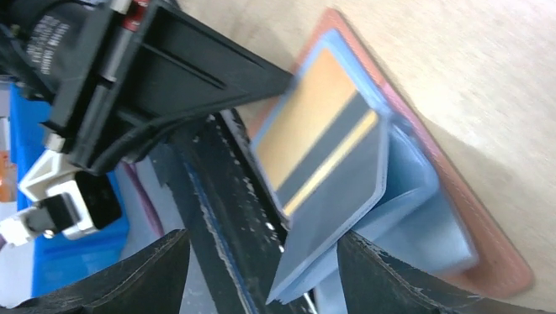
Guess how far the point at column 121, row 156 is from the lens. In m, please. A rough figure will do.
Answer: 0.20 m
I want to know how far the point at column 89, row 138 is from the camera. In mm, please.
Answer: 192 mm
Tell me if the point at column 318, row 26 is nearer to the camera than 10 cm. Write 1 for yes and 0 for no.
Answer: 0
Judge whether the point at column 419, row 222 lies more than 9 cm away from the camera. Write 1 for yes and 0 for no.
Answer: 1
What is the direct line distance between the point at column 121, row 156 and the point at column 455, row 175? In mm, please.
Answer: 171 mm
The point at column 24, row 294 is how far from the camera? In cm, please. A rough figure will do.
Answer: 221 cm
